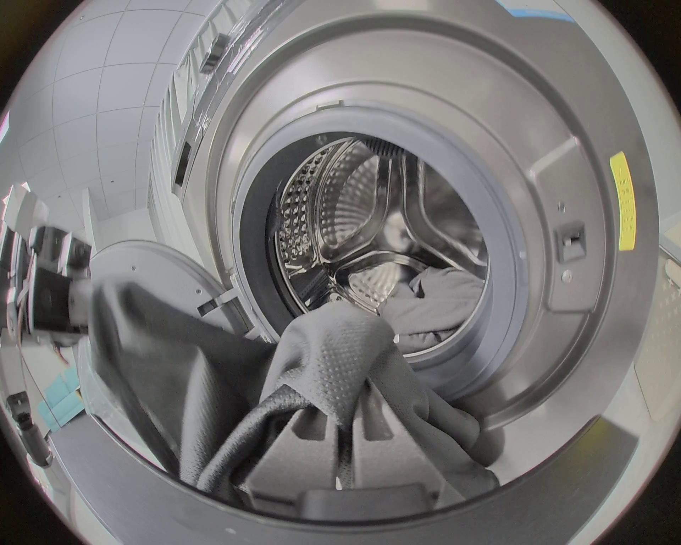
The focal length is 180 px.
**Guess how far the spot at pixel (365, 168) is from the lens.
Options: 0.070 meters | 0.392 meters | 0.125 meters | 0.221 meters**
0.392 meters

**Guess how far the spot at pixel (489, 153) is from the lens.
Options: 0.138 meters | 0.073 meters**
0.073 meters

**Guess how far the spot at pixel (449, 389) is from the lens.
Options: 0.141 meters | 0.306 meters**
0.141 meters

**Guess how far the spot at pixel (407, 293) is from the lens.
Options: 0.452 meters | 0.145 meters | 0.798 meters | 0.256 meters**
0.256 meters

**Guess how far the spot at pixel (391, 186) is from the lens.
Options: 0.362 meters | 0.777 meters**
0.362 meters

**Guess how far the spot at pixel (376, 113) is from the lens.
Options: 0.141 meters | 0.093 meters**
0.093 meters

